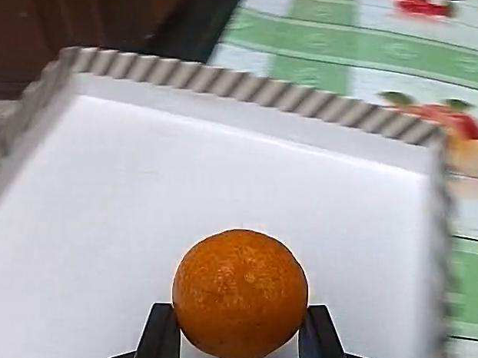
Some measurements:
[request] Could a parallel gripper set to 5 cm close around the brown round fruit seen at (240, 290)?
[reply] yes
